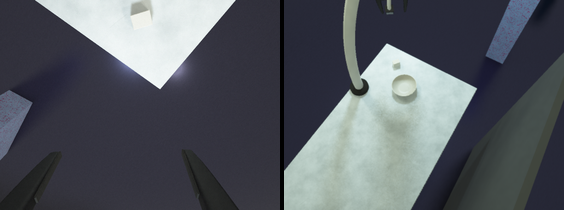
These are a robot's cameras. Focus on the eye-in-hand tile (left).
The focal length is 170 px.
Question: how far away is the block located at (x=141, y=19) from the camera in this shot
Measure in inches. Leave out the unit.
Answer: 12.0

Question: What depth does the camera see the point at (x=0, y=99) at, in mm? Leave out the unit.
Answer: 1231

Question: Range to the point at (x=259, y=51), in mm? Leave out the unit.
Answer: 1236

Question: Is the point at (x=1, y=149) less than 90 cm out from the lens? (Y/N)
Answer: N.

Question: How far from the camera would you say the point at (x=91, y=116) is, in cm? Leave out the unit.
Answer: 146.6

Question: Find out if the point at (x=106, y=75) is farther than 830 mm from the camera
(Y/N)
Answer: Y.

